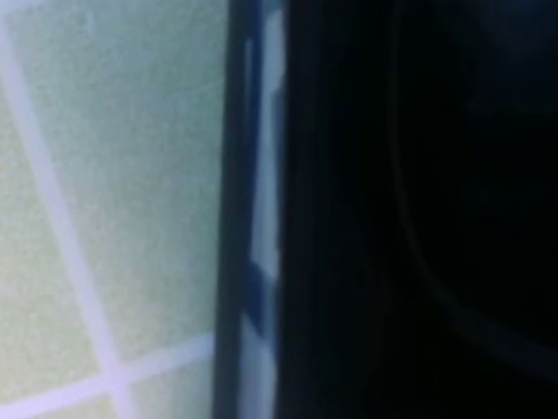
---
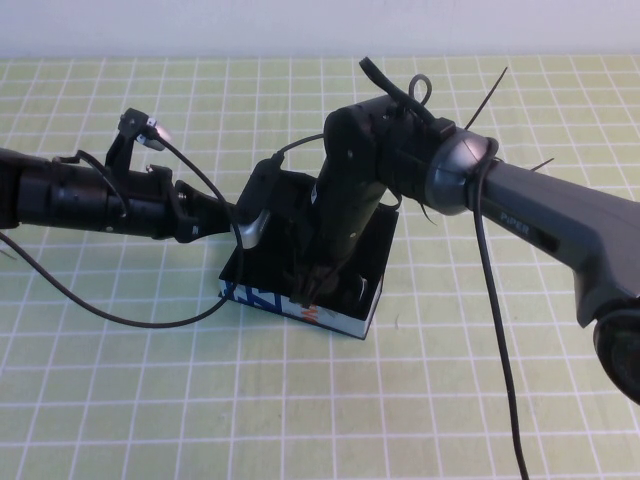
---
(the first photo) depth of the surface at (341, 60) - 5 inches
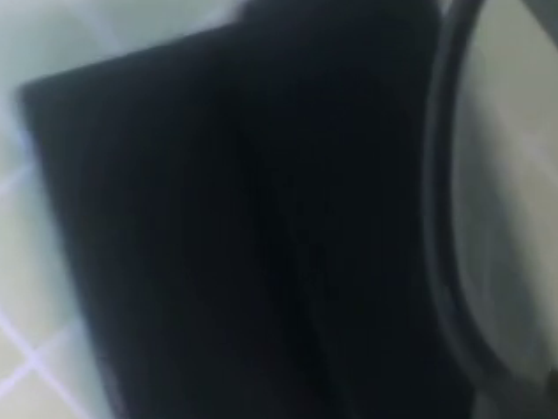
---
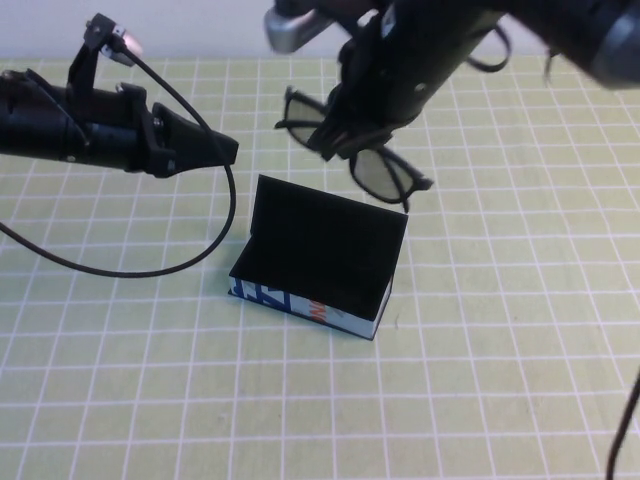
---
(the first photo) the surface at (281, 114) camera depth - 5 inches
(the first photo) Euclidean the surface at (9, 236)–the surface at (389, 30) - 2 inches
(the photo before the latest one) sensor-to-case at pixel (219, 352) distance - 13 inches
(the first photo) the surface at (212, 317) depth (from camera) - 5 inches
